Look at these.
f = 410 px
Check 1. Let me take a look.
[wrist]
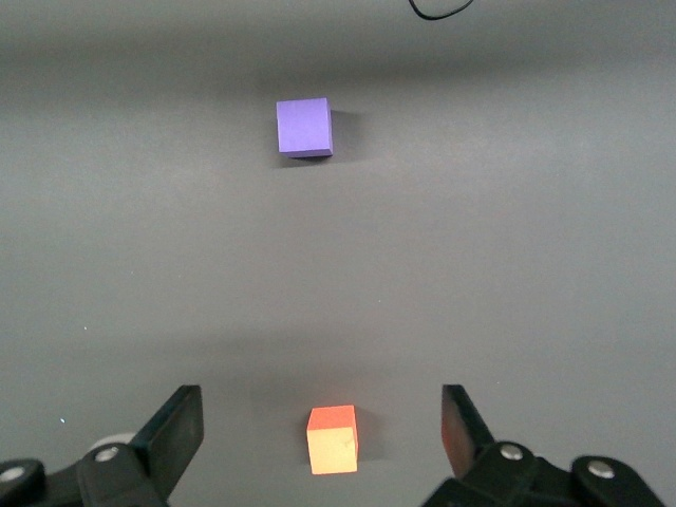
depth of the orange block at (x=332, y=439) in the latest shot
20.8 inches.
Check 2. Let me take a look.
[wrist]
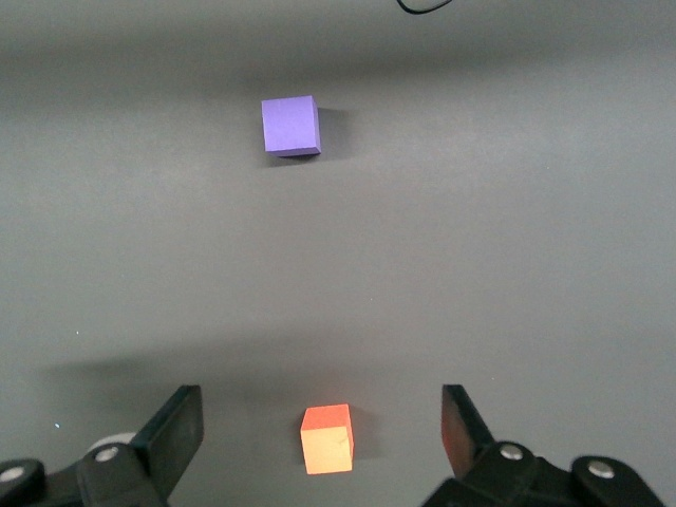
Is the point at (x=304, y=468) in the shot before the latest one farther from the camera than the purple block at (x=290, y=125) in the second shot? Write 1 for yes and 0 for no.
1
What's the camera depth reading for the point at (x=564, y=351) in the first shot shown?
21.9 inches.
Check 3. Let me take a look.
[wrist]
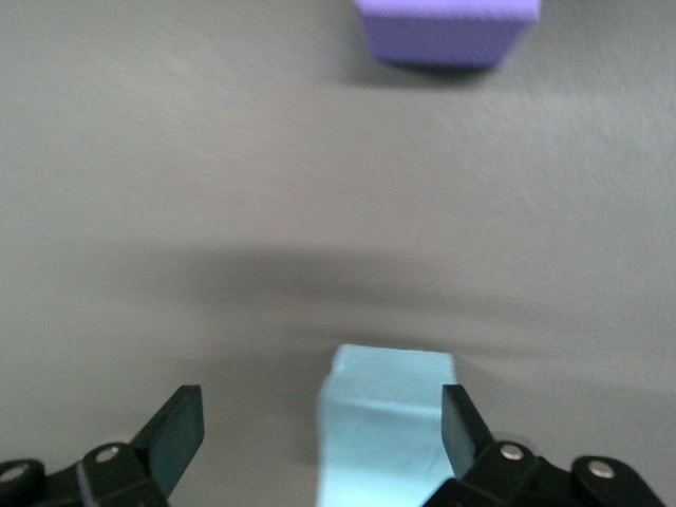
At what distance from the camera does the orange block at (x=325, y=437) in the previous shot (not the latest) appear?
20.7 inches.
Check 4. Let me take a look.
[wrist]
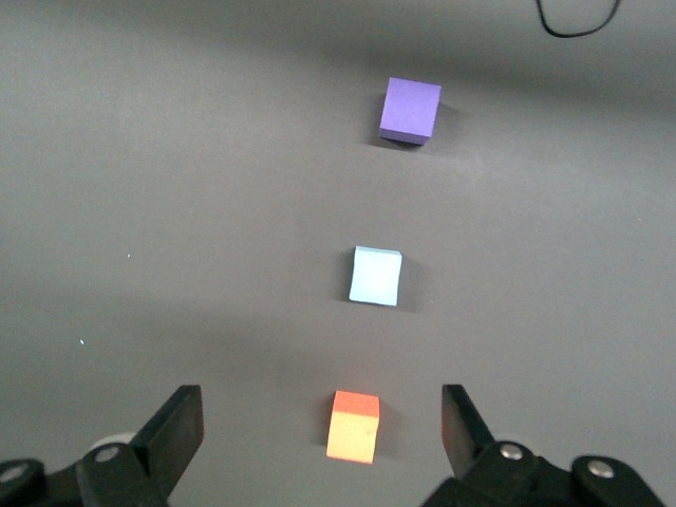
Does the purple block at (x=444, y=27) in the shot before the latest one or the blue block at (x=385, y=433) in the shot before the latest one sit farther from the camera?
The blue block.
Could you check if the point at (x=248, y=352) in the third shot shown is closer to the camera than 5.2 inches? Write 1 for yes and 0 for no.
0
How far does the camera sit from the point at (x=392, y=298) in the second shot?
22.0 inches.
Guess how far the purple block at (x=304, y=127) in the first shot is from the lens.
19.2 inches.
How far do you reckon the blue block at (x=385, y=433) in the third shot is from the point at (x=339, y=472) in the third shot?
1.3 inches.
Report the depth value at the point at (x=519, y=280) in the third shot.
8.1 inches.
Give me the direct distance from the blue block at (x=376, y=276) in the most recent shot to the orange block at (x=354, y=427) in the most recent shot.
7.7 inches.
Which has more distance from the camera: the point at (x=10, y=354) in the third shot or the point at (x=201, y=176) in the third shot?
The point at (x=10, y=354) in the third shot.
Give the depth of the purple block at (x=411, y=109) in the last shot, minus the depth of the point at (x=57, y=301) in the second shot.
-4.2 inches.
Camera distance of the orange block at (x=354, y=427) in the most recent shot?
20.5 inches.
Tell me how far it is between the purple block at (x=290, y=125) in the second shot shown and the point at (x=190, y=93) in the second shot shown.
6.4 inches.
